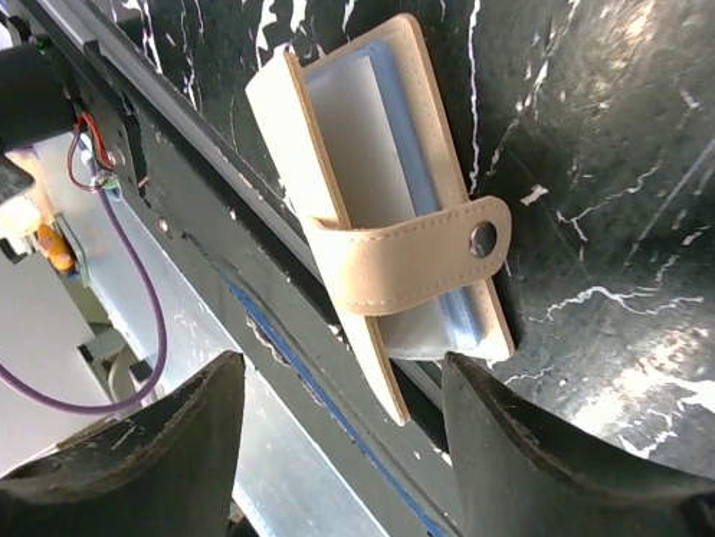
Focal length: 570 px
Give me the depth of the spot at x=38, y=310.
Around 87.2 inches.

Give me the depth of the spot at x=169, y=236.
Around 15.4 inches.

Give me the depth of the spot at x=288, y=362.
Around 12.7 inches.

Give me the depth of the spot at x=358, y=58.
Around 6.4 inches.

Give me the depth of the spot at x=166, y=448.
Around 3.3 inches.

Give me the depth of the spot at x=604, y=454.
Around 3.1 inches.

